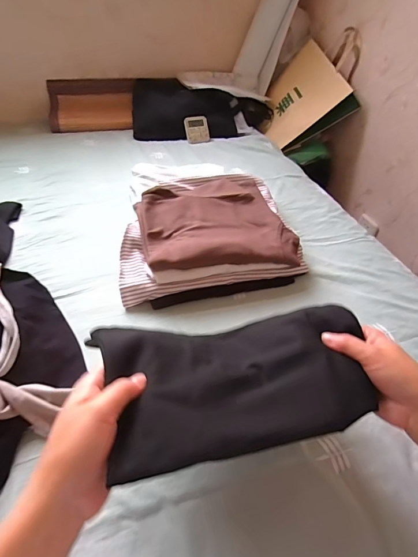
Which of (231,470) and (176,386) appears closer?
(176,386)

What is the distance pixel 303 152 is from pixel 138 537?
1.180 m

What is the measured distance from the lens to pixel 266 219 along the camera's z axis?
706 millimetres

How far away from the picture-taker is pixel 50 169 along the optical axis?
3.119 feet

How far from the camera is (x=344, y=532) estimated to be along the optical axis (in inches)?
16.06

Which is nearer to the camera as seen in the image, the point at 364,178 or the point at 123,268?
the point at 123,268

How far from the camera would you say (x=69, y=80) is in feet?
4.169

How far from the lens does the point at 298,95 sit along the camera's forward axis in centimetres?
121.9

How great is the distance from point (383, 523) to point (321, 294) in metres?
0.368

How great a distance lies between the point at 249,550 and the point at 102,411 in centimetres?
27.4

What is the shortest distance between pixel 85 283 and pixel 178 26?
112.0 cm

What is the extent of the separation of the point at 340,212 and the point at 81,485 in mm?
811

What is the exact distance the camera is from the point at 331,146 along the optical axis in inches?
49.03

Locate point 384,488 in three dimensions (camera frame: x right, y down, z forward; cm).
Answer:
(21.8, 26.1, 43.5)

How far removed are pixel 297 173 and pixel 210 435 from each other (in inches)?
35.46

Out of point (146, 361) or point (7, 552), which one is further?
point (146, 361)

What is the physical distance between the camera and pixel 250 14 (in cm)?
124.6

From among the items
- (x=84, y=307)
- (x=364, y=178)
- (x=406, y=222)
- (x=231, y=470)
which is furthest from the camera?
(x=364, y=178)

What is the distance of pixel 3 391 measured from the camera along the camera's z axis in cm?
43.8

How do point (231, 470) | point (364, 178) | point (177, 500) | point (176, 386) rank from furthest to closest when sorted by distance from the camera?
point (364, 178) → point (231, 470) → point (177, 500) → point (176, 386)

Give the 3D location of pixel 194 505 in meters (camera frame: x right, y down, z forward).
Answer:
(-0.016, 0.260, 0.401)

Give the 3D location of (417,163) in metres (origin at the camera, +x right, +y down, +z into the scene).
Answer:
(0.582, -0.321, 0.978)

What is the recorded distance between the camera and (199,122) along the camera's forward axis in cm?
114.5
